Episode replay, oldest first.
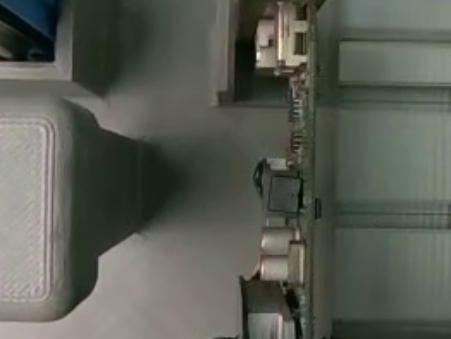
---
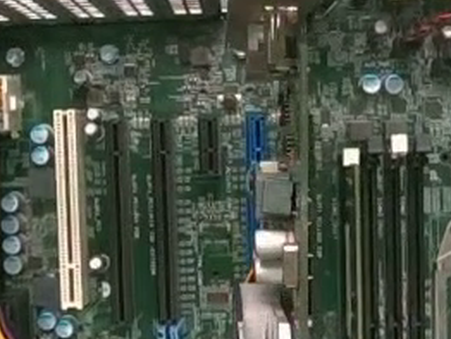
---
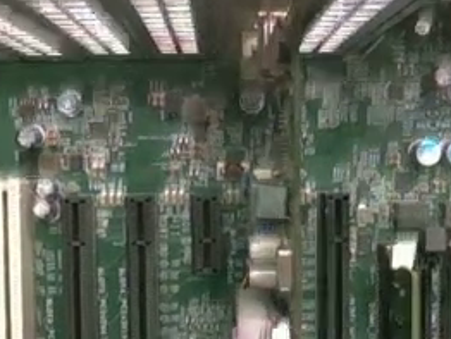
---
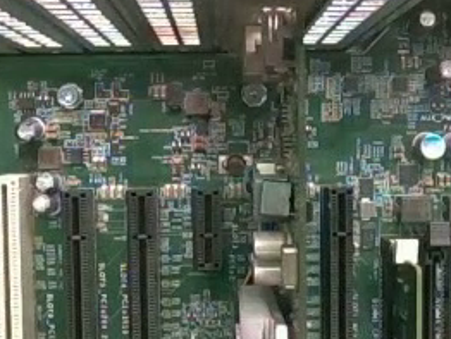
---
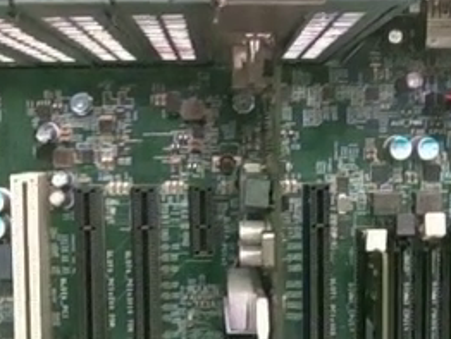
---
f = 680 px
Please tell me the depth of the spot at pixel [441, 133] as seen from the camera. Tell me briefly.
About 25 cm.
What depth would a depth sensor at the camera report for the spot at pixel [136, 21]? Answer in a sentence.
The camera is 16 cm from the spot at pixel [136, 21].
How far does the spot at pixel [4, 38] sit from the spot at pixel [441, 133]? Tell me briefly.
Roughly 15 cm.
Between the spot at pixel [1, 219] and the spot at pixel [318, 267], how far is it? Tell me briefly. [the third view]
Looks like 10 cm.
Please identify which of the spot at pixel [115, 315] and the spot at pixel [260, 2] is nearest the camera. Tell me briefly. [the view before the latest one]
Looks like the spot at pixel [260, 2].
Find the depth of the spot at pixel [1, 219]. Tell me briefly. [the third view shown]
Approximately 21 cm.
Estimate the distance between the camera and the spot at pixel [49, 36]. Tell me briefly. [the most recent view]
Depth: 18 cm.
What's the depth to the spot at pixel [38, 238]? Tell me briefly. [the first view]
Somewhere near 8 cm.
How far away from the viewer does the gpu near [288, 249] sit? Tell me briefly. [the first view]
About 15 cm.
